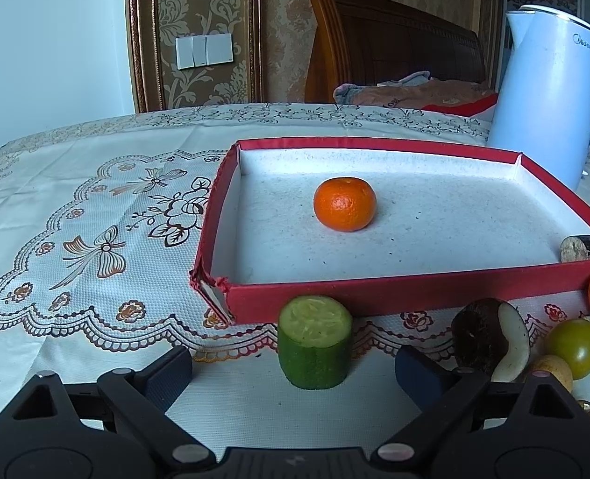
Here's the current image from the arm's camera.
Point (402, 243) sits 23.8 centimetres from the camera.
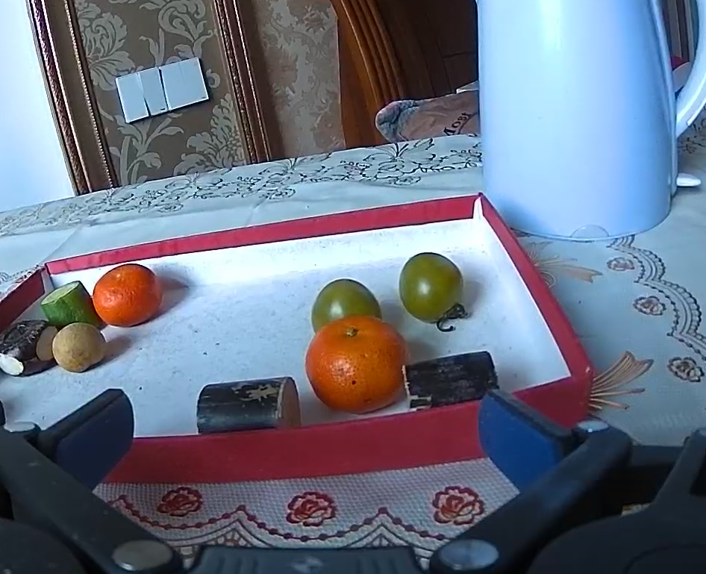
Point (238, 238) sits 36.2 centimetres from the camera.
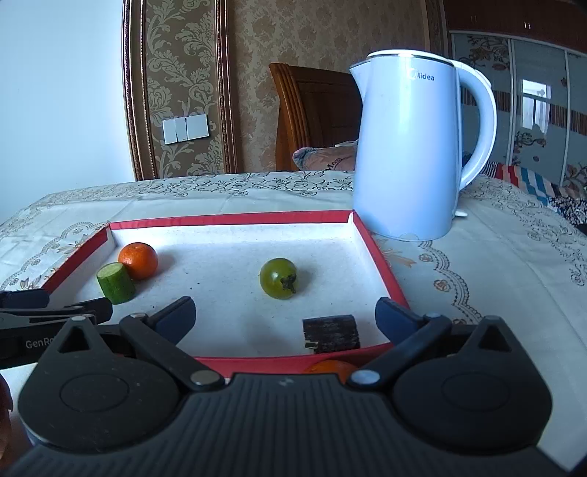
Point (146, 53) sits 71.1 centimetres from the camera.
